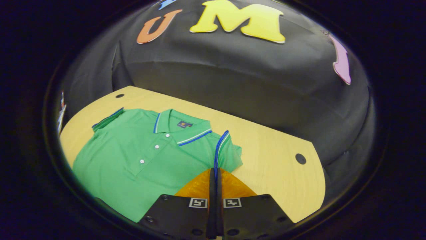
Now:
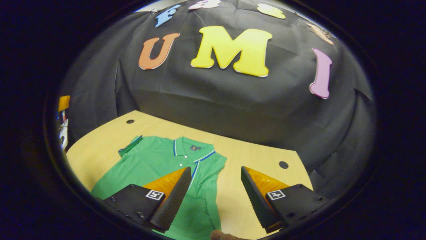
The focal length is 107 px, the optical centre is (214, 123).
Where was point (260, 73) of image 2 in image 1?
[275, 38]
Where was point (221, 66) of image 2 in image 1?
[226, 30]
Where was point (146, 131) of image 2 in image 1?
[133, 104]
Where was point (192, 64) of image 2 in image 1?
[191, 30]
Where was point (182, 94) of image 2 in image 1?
[178, 61]
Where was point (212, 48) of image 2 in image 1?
[216, 15]
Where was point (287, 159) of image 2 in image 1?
[303, 151]
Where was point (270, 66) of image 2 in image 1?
[286, 35]
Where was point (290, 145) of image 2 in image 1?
[306, 134]
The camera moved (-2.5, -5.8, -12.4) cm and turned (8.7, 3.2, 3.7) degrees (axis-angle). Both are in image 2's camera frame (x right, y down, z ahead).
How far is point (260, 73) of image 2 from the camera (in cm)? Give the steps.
In image 1: (275, 38)
Lens distortion: too large to triangulate
Estimated depth: about 37.8 cm
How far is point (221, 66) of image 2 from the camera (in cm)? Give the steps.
In image 1: (226, 30)
Lens distortion: too large to triangulate
Estimated depth: about 41.5 cm
